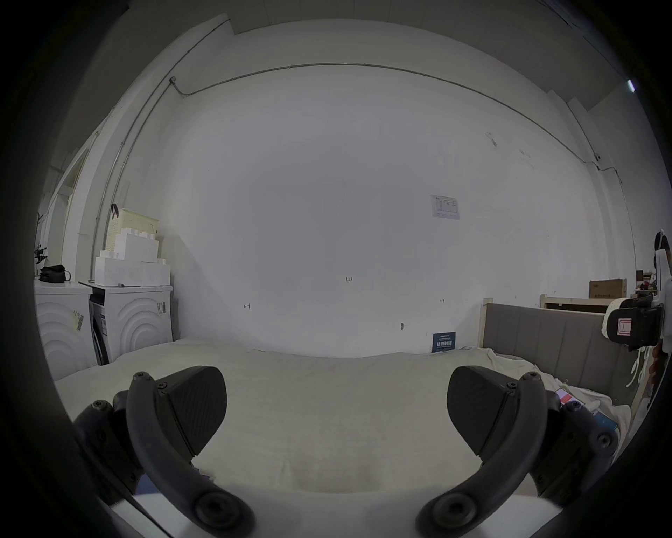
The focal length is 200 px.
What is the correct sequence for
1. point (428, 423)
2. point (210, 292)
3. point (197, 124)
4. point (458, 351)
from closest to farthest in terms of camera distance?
point (428, 423) → point (458, 351) → point (210, 292) → point (197, 124)

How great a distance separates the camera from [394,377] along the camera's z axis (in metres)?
0.798

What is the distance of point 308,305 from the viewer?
1180mm

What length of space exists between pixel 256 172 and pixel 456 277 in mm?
1578

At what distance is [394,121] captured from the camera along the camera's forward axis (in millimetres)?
1273

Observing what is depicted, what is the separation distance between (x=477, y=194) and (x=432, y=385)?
54.19 inches

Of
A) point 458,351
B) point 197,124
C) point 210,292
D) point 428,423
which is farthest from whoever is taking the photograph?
point 197,124

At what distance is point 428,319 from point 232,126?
2199 millimetres

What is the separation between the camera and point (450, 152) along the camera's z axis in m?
1.243

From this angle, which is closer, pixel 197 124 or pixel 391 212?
pixel 391 212

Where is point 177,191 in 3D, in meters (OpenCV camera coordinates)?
(-1.375, -0.680, 1.263)

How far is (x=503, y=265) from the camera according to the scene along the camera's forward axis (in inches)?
45.86

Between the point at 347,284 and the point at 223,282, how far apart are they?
2.702 ft

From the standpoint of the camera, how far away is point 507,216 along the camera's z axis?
1.190 metres

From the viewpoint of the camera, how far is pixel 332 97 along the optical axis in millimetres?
1302

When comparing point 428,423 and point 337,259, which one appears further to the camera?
point 337,259

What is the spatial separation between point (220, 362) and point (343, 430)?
2.300 ft

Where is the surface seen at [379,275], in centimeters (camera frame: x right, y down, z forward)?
(26.4, 3.5, 118.9)

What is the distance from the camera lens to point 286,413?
51.7 centimetres

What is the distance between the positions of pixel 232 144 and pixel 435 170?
1.610 m

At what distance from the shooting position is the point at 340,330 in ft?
3.817

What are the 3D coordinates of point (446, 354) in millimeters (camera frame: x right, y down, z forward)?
(670, 520, 1025)
